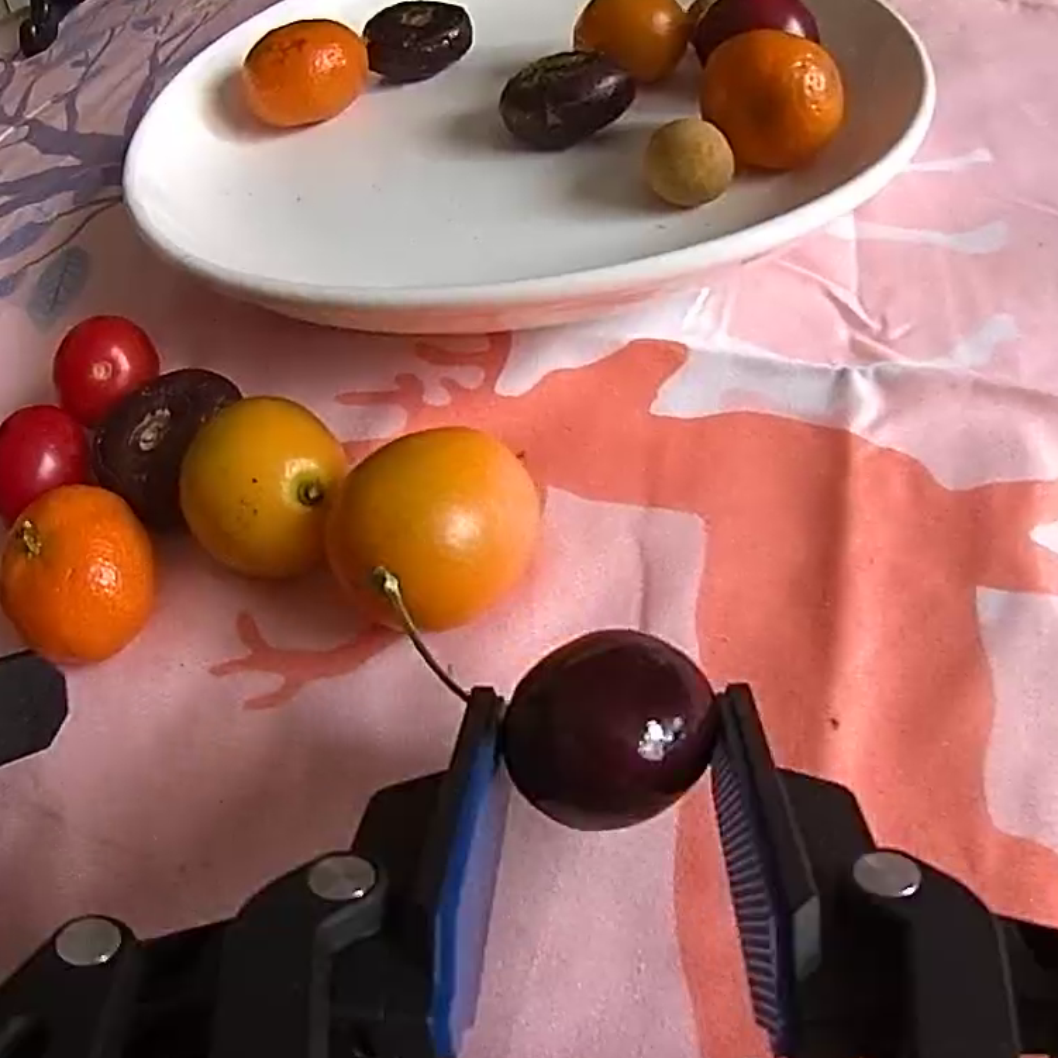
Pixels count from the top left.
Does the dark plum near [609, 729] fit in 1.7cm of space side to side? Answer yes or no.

no

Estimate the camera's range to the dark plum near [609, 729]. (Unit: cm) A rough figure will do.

10cm

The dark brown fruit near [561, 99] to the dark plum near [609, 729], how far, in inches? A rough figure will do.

8in

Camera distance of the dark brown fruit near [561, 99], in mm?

235mm

